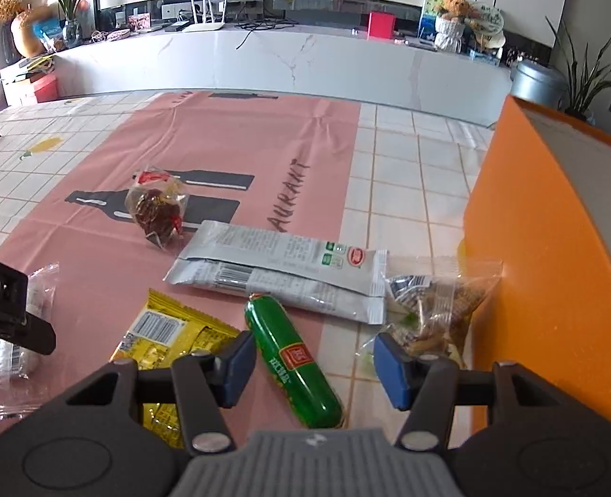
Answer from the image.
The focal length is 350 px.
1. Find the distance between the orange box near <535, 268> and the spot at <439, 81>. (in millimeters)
1597 millimeters
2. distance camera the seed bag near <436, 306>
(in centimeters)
16.8 centimeters
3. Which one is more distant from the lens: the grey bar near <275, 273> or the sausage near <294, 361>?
the grey bar
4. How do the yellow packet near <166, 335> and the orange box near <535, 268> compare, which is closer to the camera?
the orange box
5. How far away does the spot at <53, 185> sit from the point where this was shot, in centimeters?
30.5 centimeters
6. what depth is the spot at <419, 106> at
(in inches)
60.5 inches
